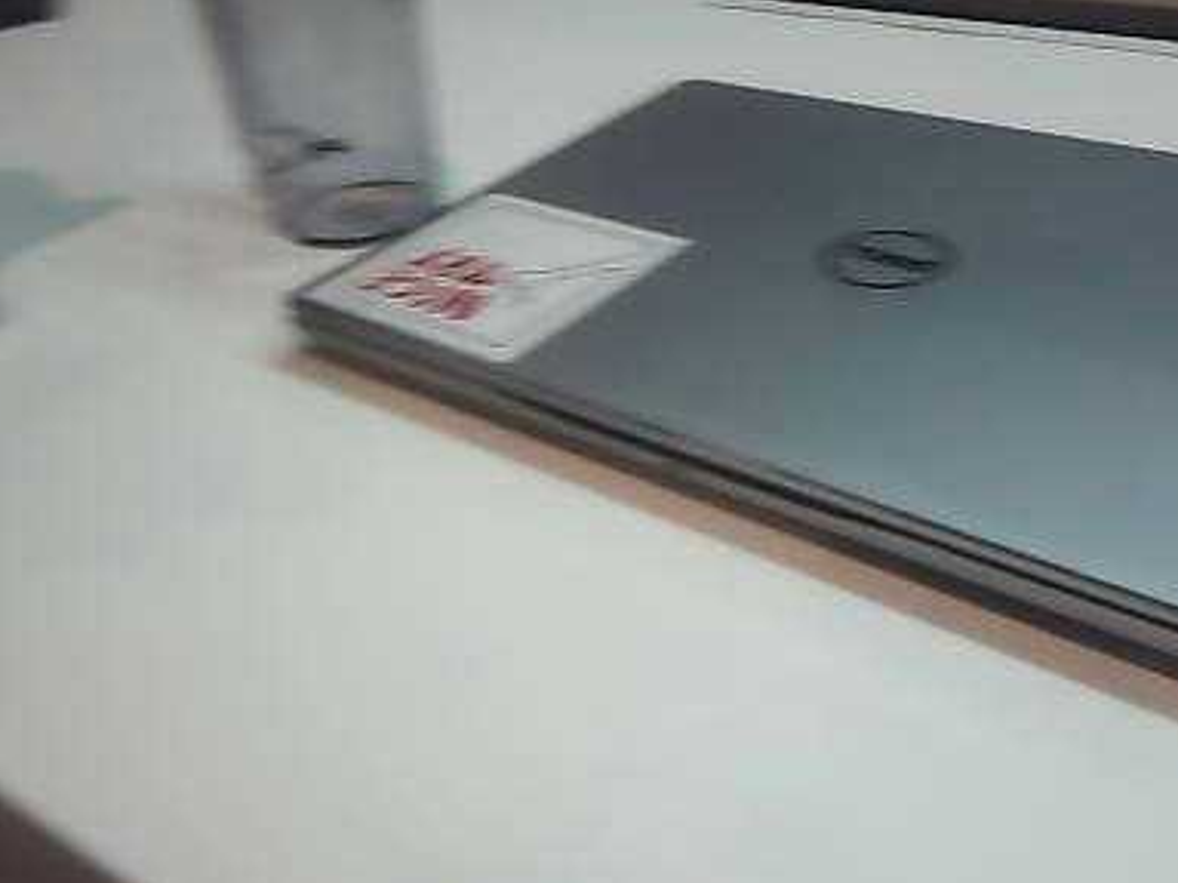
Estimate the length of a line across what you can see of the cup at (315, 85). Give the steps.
Physical size ≈ 7.1 cm
Edge pixels: (235, 112), (419, 50)
Size in pixels = √((419 - 235)² + (112 - 50)²) = 194 px
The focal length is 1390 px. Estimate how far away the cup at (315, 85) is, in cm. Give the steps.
Distance from the camera = focal length · physical size / size in pixels = 1390 · 7.1 / 194 = 50.9 cm
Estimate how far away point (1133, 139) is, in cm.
54.9
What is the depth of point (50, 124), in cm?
69.2
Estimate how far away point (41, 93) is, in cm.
73.3
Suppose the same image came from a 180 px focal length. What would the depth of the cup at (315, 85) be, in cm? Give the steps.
Distance from the camera = focal length · physical size / size in pixels = 180 · 7.1 / 194 = 6.6 cm
